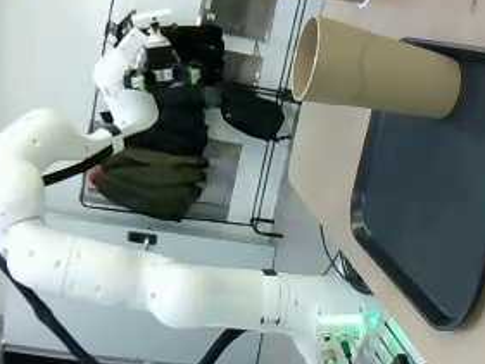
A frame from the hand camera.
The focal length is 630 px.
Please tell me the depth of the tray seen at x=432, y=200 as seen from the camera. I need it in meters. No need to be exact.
Around 0.65 m.
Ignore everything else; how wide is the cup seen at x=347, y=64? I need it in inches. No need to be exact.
Around 3 in.
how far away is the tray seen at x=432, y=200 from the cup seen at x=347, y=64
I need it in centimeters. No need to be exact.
Around 17 cm.
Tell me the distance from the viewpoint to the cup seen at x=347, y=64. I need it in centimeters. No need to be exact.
Around 57 cm.
